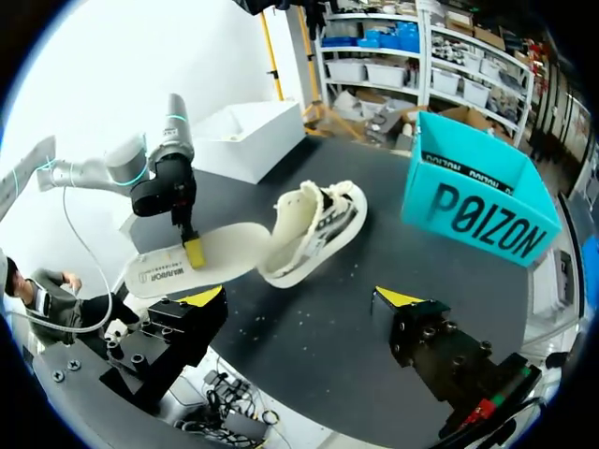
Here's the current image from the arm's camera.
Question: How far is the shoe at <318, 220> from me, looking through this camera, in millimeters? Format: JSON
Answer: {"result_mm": 291}

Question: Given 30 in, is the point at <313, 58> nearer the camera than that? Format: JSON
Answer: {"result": false}

